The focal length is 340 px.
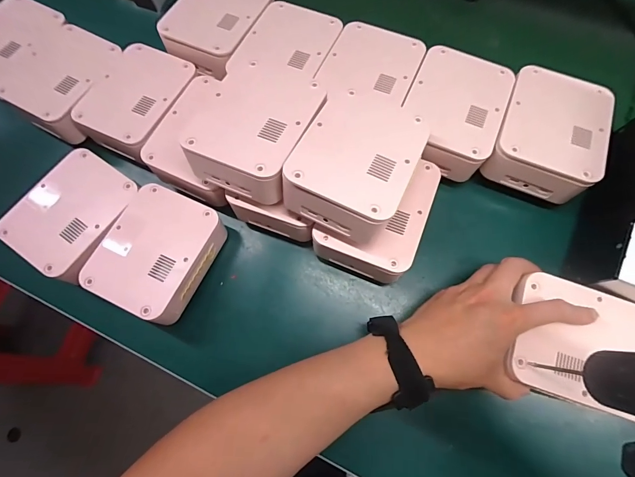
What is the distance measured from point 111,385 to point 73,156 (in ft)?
3.46

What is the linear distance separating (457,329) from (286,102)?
252 millimetres

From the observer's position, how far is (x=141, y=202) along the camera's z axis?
1.190 ft

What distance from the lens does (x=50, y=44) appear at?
1.358ft

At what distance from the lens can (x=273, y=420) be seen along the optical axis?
26.3 cm

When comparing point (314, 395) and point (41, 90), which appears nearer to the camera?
point (314, 395)

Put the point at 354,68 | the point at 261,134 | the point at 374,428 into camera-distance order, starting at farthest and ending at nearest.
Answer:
1. the point at 354,68
2. the point at 374,428
3. the point at 261,134

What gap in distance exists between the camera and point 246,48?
0.39 metres

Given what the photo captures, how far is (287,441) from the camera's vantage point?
0.865ft

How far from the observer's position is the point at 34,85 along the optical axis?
39.5 cm

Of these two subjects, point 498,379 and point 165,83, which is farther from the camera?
point 165,83

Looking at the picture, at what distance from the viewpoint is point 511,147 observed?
13.32 inches

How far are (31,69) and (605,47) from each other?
70.3 cm

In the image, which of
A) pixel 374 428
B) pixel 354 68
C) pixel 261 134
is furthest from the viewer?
pixel 354 68

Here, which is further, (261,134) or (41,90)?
(41,90)

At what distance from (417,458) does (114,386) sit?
116.5 cm

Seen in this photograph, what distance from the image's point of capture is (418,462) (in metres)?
0.34

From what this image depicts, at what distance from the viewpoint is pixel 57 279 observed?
344 mm

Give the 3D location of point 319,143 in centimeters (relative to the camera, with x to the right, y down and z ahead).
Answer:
(0.1, -8.1, 29.7)

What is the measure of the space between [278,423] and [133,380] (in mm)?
1166

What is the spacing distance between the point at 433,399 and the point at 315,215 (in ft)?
0.76

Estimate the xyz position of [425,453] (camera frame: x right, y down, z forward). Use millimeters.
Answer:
(107, 215, 342)

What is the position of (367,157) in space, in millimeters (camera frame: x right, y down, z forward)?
(42, -68, 293)
